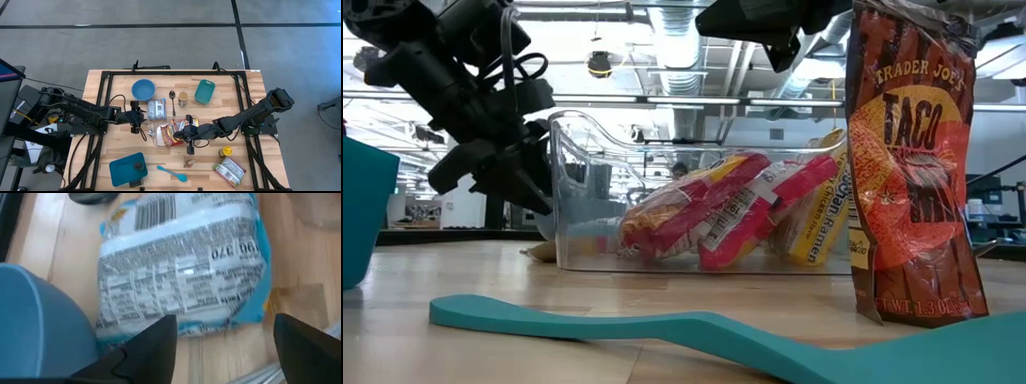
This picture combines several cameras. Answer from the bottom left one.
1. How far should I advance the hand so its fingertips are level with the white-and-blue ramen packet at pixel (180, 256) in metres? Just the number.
0.053
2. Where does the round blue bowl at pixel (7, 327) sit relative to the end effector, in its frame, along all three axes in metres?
left 0.181, down 0.057 and forward 0.097
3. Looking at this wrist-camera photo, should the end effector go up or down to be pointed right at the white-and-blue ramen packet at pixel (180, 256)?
up
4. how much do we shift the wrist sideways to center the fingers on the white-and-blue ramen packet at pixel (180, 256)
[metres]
left 0.025
